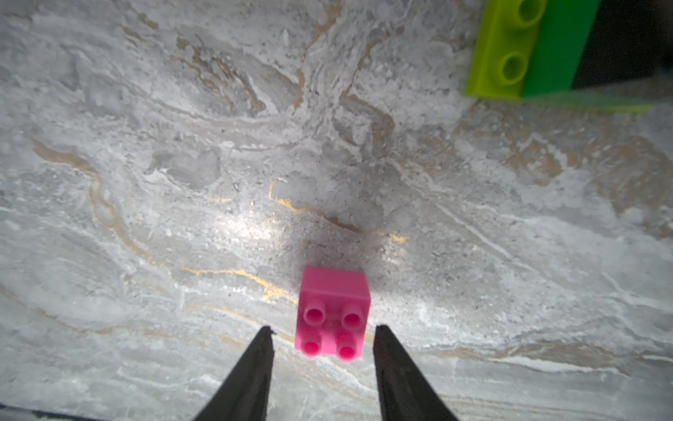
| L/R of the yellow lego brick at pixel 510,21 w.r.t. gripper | Right. |
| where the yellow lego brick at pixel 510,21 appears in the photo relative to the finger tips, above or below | Above. |
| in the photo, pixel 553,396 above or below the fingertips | Below. |
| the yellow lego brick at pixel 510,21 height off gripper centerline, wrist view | Up: 105 mm. |
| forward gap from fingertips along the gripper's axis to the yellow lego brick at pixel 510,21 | 37 mm. |
